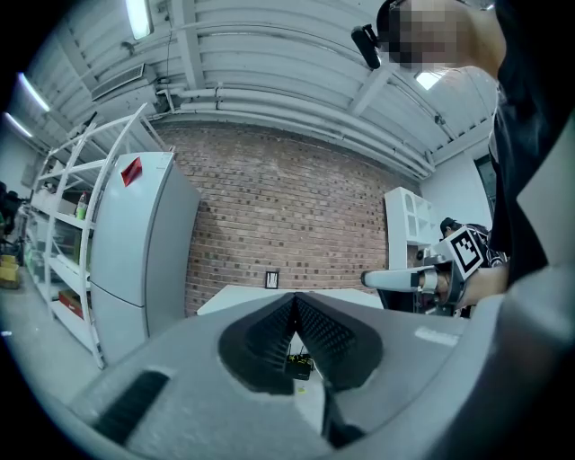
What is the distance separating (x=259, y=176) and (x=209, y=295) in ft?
4.029

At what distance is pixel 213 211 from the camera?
1.165 m

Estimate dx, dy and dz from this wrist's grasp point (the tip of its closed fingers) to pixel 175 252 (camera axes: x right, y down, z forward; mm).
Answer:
(-833, 128, 685)

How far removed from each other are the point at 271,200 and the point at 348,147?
139.6cm

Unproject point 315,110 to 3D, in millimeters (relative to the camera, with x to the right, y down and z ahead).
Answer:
(267, -1259, 1185)

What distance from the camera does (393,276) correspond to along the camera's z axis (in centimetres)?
15.4

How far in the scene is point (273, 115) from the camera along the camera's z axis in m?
1.280

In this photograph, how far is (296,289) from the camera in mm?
1208

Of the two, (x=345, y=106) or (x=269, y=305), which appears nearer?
(x=269, y=305)

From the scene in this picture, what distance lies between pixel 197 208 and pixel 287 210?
2.785ft

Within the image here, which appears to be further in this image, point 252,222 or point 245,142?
point 245,142

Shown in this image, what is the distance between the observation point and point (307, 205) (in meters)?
1.391

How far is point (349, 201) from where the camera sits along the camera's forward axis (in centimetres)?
152.7

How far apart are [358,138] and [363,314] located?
2030 mm

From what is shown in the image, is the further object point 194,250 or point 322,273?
point 322,273

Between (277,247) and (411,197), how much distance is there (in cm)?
178.9

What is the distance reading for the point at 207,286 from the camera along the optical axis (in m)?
1.037

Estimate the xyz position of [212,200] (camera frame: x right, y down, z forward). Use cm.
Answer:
(-74.8, -25.7, 118.0)

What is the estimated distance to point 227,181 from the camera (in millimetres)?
1245

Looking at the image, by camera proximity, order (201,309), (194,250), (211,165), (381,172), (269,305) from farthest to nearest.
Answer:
(381,172)
(211,165)
(194,250)
(201,309)
(269,305)

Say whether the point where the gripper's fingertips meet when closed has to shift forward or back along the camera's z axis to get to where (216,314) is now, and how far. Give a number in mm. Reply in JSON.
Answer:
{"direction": "back", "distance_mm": 40}

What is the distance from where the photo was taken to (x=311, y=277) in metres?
1.263

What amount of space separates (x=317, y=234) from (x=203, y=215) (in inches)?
44.20

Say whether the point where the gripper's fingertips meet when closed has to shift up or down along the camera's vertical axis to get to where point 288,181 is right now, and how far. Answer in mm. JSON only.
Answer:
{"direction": "up", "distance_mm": 537}

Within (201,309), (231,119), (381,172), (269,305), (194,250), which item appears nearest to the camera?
(269,305)

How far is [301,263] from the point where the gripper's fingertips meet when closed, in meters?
1.196

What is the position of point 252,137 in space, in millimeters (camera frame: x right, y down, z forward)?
(-458, -1070, 1396)
